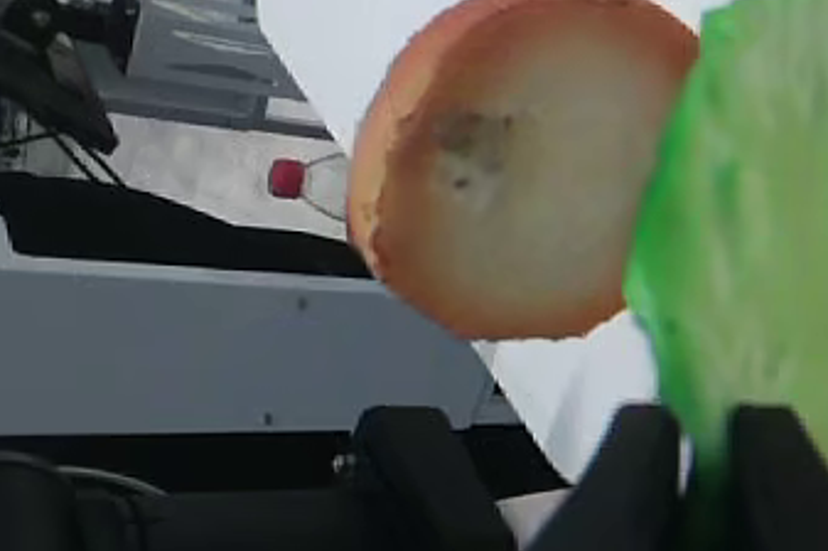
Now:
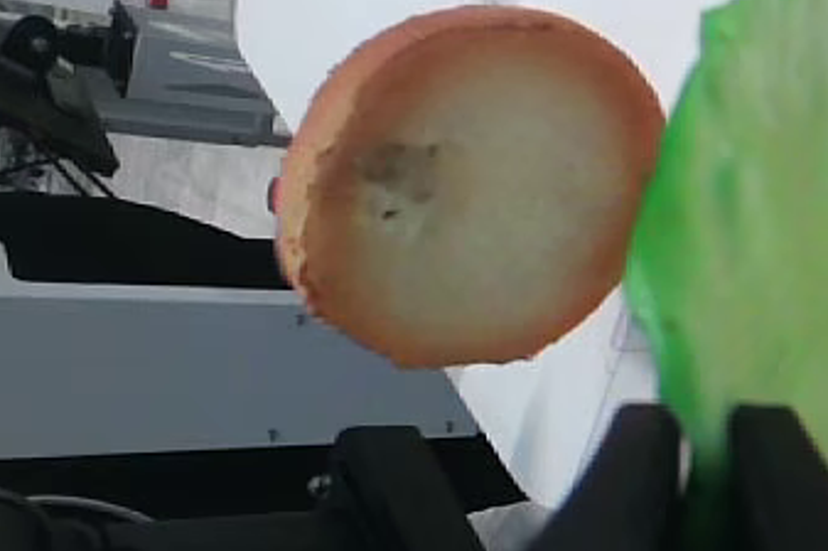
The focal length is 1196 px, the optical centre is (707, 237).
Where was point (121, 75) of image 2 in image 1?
[122, 52]
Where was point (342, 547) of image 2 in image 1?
[368, 523]
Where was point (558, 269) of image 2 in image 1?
[617, 246]
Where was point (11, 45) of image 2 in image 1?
[11, 18]
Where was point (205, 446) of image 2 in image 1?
[199, 427]
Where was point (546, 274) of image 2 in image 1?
[605, 251]
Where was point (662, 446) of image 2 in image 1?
on the gripper
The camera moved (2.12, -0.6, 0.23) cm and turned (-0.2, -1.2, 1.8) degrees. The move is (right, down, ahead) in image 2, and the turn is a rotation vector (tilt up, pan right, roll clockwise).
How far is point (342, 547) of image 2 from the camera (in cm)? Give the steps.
Match in image 1: (368, 523)
Lens distortion: small
Without the rotation = (368, 523) rotated by (0.2, 1.2, -1.8) degrees = (404, 527)
Parallax in x = 404 - 342 = 62 px
Pixels from centre = 404 - 707 = -303 px
Depth = (focal length · move right - pixels from centre · move ahead) / parallax = (1196 · 2.12 - (-303) · 0.23) / 62 = (2535.52 - (-69.69)) / 62 = 2605.21 / 62 = 42.0 cm
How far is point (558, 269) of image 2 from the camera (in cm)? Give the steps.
Match in image 1: (617, 246)
Lens distortion: small
Without the rotation = (617, 246) rotated by (0.2, 1.2, -1.8) degrees = (642, 244)
Parallax in x = 642 - 558 = 84 px
Pixels from centre = 642 - 707 = -65 px
Depth = (focal length · move right - pixels from centre · move ahead) / parallax = (1196 · 2.12 - (-65) · 0.23) / 84 = (2535.52 - (-14.95)) / 84 = 2550.47 / 84 = 30.4 cm
